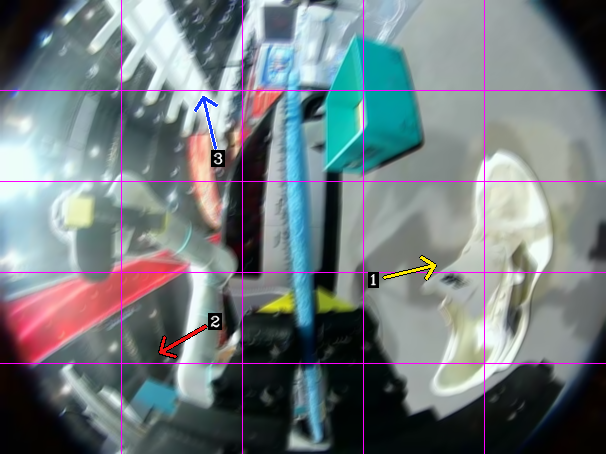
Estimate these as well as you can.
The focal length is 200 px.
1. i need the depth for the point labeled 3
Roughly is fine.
6.0 metres
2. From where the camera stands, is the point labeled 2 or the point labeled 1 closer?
the point labeled 1
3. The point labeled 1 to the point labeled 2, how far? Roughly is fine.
8.1 metres
